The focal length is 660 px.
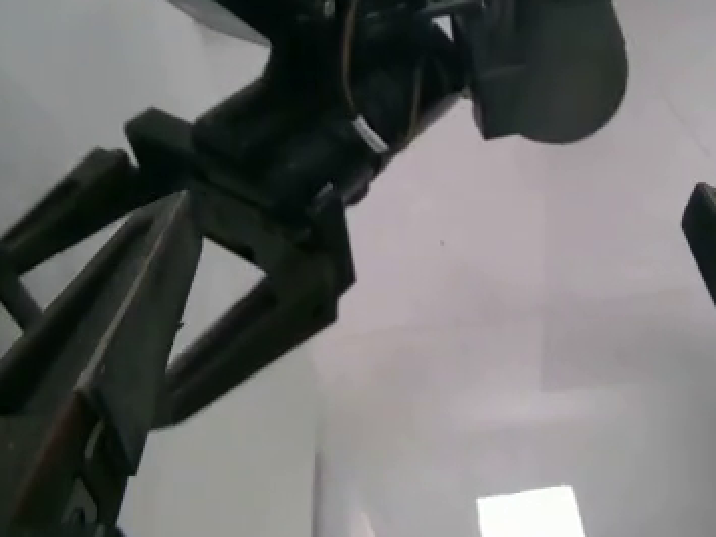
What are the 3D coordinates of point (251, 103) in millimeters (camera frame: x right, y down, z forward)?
(-41, -63, 254)

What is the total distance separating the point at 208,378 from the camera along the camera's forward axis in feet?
0.783

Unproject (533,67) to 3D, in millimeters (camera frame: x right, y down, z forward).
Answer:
(74, -85, 272)

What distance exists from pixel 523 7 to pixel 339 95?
8.5 centimetres

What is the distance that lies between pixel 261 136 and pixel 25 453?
184mm

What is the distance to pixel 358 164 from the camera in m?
0.257

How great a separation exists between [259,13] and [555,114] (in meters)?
0.135

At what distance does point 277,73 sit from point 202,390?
0.120 metres

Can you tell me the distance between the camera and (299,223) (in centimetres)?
24.6

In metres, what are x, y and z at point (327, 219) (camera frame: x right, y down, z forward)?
(-0.011, -0.019, 0.248)

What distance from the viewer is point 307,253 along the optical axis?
251mm

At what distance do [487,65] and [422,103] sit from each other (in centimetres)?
3.2

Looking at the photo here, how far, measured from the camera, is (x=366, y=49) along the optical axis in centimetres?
25.1

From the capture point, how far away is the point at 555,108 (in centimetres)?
28.2

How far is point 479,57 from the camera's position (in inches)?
10.81

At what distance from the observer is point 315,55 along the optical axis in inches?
9.50

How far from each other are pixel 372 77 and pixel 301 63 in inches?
1.14

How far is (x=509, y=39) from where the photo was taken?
0.269m
